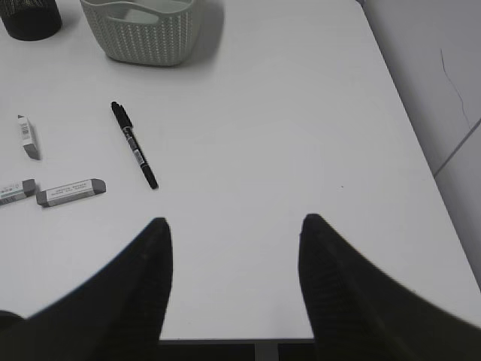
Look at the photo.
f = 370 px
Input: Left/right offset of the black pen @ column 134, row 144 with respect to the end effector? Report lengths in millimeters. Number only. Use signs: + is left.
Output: 112
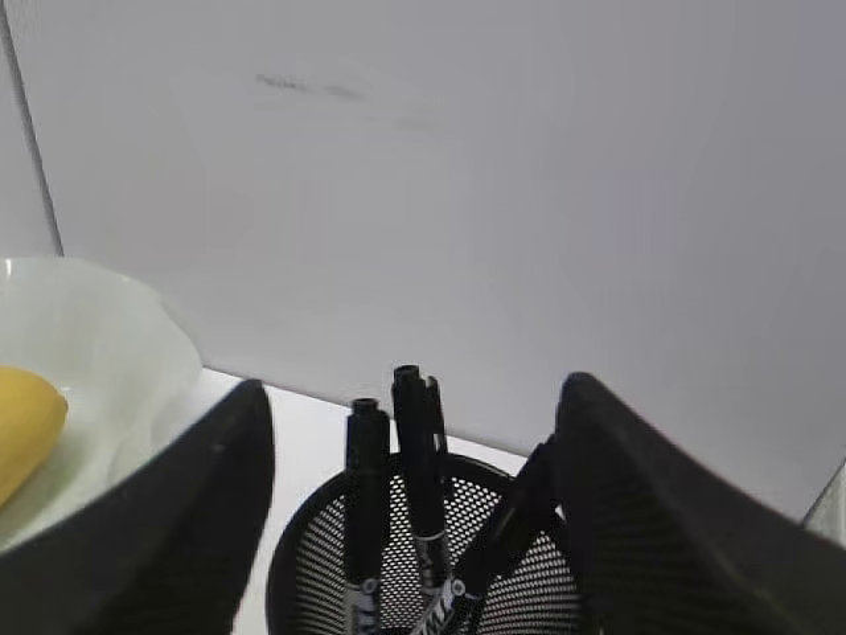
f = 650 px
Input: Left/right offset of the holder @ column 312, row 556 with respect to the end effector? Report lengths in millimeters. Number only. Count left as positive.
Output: 30
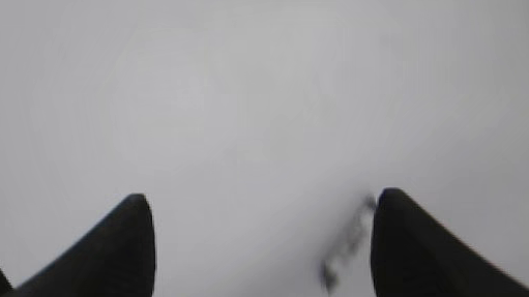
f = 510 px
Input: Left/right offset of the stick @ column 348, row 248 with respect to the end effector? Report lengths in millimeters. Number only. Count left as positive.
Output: -52
